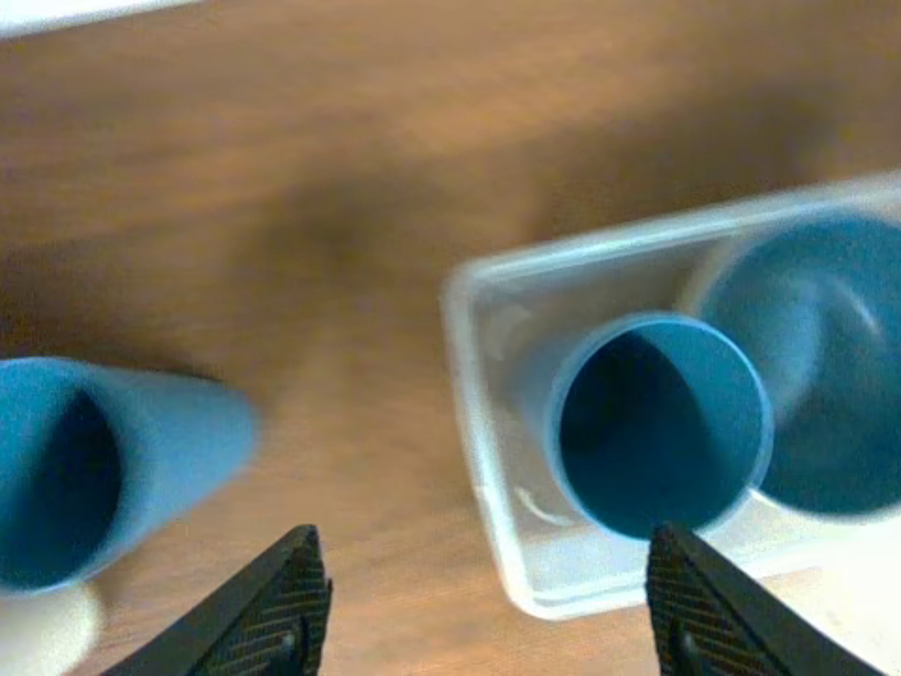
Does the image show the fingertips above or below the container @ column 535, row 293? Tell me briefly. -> In the image, the fingertips are below the container @ column 535, row 293.
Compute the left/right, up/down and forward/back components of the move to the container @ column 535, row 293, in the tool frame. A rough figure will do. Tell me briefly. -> Go 3 cm right, 8 cm down and 31 cm forward.
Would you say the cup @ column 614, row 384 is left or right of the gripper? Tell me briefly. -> Right!
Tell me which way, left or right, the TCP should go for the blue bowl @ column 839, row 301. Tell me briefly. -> Right, I think.
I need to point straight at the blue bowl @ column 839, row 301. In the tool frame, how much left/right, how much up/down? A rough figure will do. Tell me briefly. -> You'd move 22 cm right and 8 cm down.
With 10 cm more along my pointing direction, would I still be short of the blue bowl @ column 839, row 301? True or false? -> true
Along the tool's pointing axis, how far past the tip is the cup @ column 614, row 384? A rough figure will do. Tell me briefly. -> About 27 cm.
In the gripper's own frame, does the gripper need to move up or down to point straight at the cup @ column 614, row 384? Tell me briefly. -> Move down.
